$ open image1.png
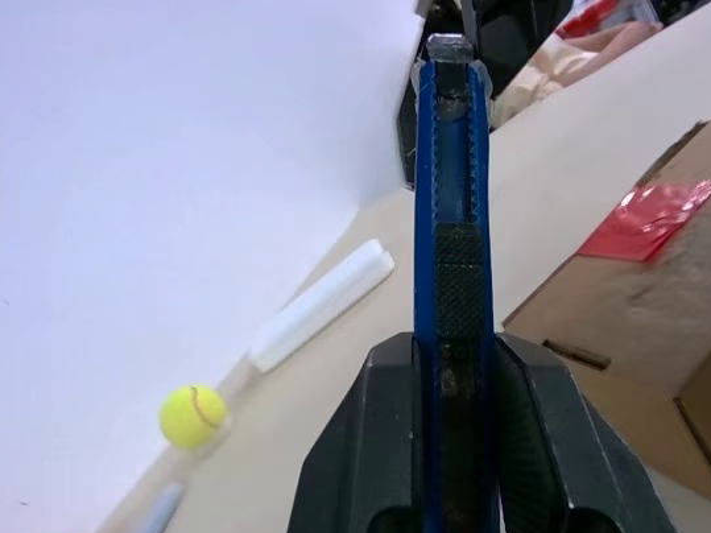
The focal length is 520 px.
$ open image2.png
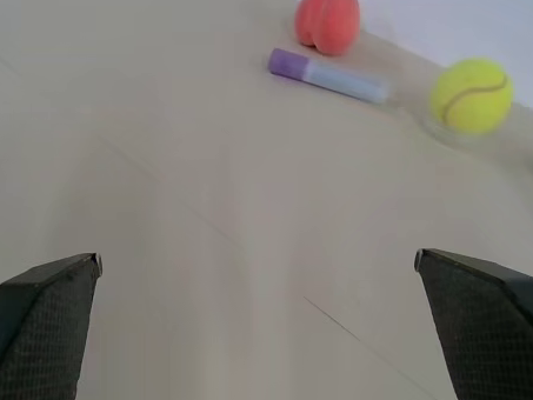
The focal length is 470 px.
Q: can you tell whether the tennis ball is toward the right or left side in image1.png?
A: left
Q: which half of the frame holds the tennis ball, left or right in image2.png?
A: right
